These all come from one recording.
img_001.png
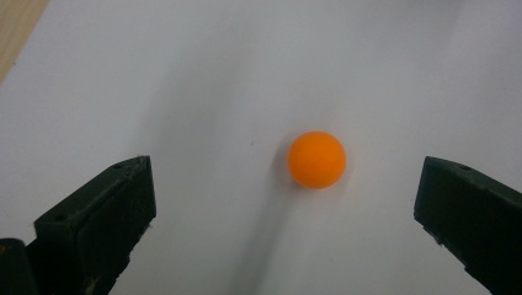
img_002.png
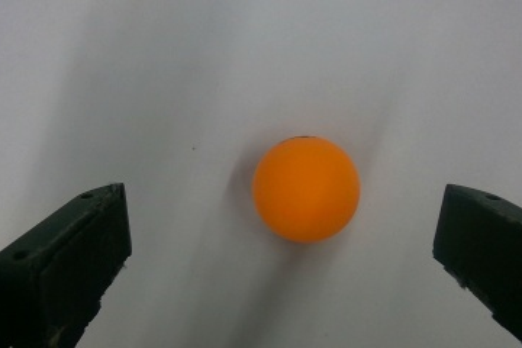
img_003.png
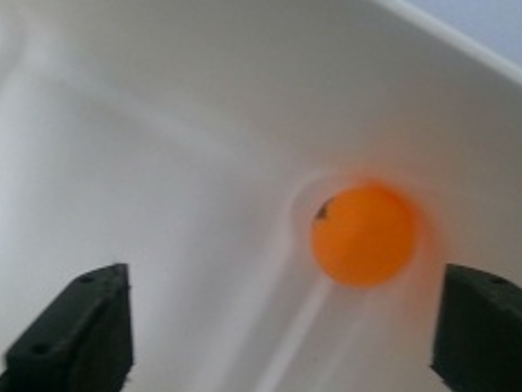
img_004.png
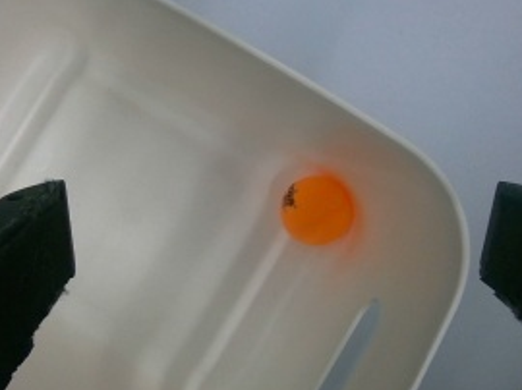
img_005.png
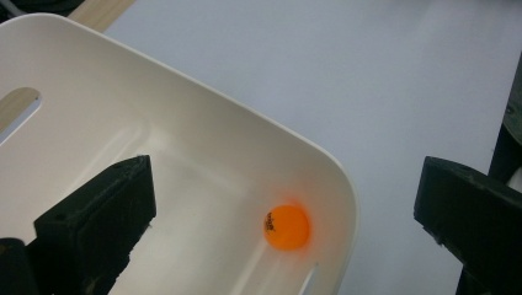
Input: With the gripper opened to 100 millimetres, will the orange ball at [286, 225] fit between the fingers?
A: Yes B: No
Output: A: Yes
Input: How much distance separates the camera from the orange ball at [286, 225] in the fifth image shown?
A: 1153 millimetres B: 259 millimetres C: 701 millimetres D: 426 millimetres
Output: B: 259 millimetres
